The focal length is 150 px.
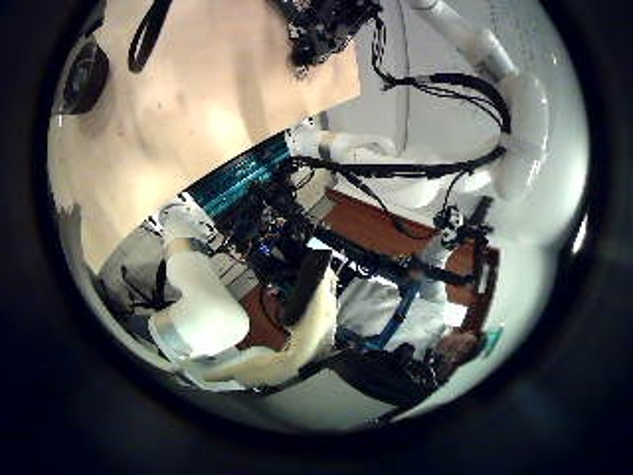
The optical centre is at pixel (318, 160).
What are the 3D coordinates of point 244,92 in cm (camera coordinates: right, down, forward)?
(-17.2, -15.8, 30.5)

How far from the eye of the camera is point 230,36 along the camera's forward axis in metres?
0.234

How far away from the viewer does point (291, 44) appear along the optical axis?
354mm

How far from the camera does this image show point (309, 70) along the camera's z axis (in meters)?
0.427

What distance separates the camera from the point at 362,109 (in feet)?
3.996

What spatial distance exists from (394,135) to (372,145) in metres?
0.950

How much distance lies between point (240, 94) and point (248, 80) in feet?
0.128

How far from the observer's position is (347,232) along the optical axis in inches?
58.06

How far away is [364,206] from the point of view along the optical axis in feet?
5.303

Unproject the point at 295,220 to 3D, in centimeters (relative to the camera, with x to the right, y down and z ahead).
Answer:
(-5.5, 14.3, 33.9)

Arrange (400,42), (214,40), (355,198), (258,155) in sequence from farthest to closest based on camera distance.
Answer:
(355,198) → (400,42) → (258,155) → (214,40)

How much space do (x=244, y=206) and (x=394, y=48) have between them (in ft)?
4.020

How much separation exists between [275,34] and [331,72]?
251 mm

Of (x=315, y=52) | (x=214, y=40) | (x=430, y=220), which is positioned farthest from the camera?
(x=430, y=220)

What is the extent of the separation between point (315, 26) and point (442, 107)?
0.957m

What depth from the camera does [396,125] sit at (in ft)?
3.586

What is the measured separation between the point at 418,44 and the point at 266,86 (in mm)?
984

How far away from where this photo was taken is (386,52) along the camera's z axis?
83.6 cm

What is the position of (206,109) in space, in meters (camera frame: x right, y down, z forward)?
(-0.232, -0.105, 0.254)

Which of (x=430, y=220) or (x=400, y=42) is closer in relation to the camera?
(x=400, y=42)

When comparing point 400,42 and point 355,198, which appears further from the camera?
point 355,198

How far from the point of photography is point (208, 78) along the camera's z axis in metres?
0.237
